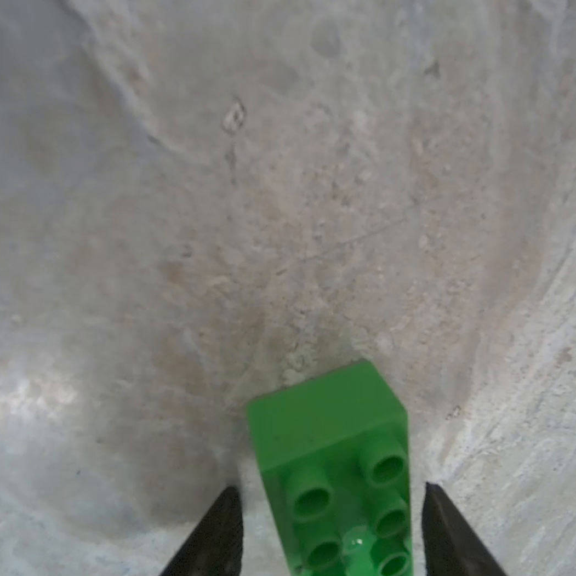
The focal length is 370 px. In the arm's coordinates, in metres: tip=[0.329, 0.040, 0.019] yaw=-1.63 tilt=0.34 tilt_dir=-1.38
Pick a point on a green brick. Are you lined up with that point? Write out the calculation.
Green brick: pixel (329, 415)
Spot straight below the gripper: (328, 501)
Offset right in the picture ≈ -0.002 m
Offset up in the picture ≈ 0.030 m
Picture right, in the arm's axes = (cos(yaw), sin(yaw)) = (cos(-1.63), sin(-1.63)) = (-0.059, -0.998)
Picture up, in the arm's axes = (-sin(yaw), cos(yaw)) = (0.998, -0.059)
Move = offset right · picture right + offset up · picture up = -0.002 · (-0.059, -0.998) + 0.030 · (0.998, -0.059) = (0.030, 0.000) m
Goal = tip + move = (0.329, 0.040) + (0.030, 0.000) = (0.359, 0.040) m
Length of the move = √(0.030² + 0.000²) = 0.030 m
Lined up (within 0.02 m)? 0.030 ≥ 0.02, so no
